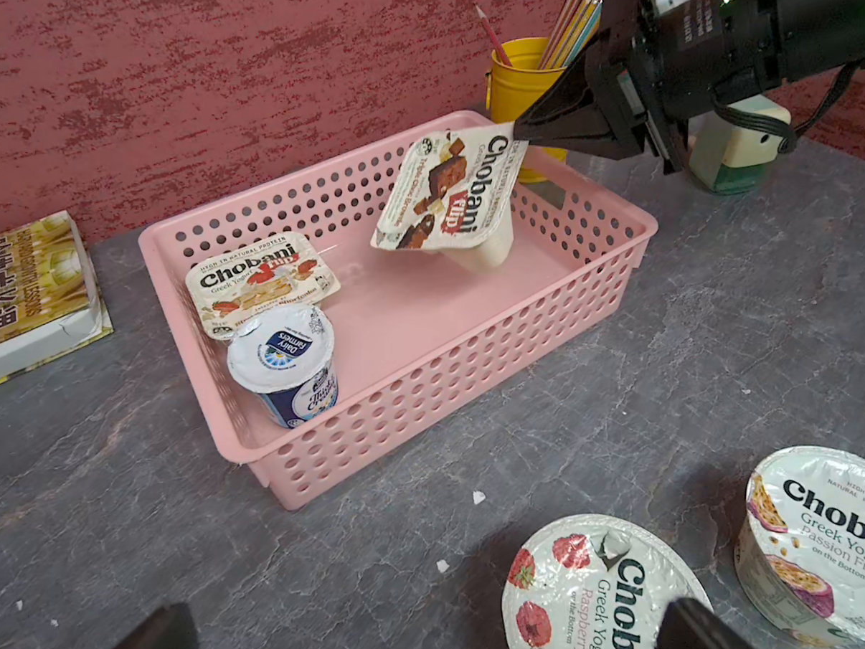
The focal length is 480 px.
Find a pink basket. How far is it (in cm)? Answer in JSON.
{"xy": [425, 361], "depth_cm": 29.9}
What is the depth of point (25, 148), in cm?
47.8
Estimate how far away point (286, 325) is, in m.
0.342
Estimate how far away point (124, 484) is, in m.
0.345
